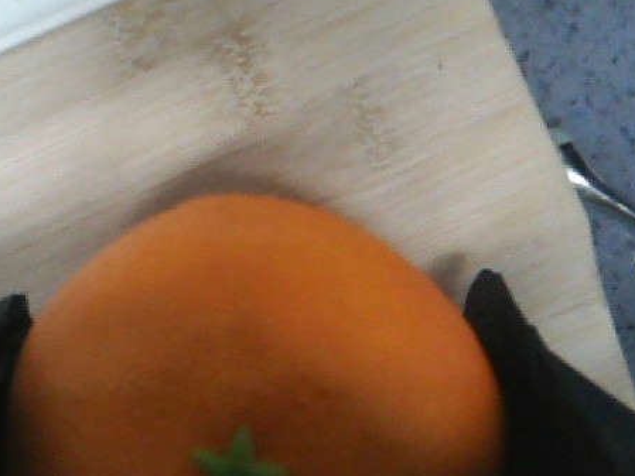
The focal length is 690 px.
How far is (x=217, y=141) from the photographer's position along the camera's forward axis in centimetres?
14.0

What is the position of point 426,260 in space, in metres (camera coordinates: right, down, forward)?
(0.022, 0.005, 0.144)

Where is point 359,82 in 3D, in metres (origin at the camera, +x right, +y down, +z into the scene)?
(0.009, -0.032, 0.142)

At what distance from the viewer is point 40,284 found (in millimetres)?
139

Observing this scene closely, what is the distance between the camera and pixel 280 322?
0.284 feet

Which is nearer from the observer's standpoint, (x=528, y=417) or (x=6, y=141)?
(x=528, y=417)

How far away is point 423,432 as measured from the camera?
0.086 metres

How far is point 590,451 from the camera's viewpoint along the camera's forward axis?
0.266ft

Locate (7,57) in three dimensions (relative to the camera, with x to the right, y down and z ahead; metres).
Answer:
(-0.063, -0.037, 0.137)

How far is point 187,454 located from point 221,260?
24 mm

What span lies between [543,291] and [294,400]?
0.258 ft

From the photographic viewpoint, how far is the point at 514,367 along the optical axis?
10.0 cm

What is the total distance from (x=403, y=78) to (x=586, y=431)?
0.082 meters

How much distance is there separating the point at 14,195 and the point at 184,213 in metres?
0.055

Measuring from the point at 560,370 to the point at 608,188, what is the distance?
7.7cm

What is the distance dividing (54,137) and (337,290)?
3.09 inches

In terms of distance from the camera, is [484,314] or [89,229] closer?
[484,314]

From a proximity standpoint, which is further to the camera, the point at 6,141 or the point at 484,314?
the point at 6,141

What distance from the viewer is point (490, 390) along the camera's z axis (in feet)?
0.323

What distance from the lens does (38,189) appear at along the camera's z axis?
0.139m

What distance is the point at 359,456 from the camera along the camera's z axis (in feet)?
0.271

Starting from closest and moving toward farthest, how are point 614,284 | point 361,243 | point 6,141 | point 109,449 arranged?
point 109,449, point 361,243, point 6,141, point 614,284

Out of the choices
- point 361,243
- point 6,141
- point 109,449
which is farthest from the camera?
point 6,141
